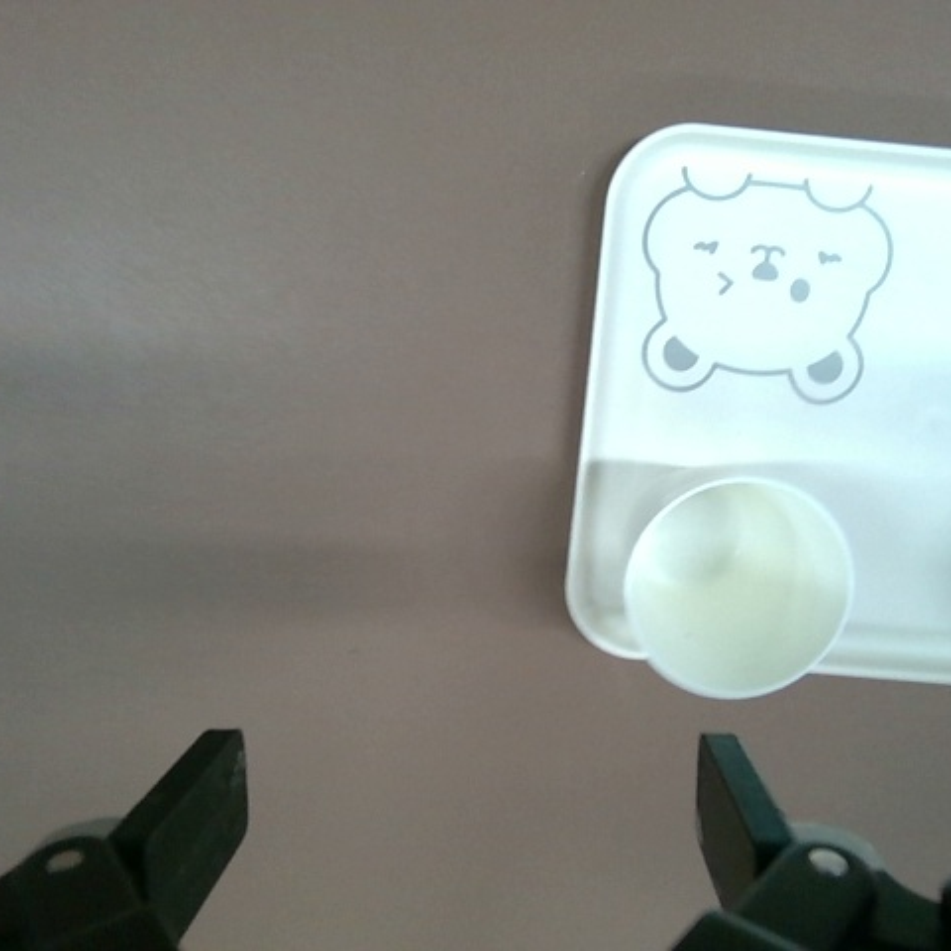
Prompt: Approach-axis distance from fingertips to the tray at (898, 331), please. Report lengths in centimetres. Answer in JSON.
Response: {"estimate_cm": 16.5}

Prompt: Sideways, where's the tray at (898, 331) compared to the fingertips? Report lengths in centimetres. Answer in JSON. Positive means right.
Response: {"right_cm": 16.8}

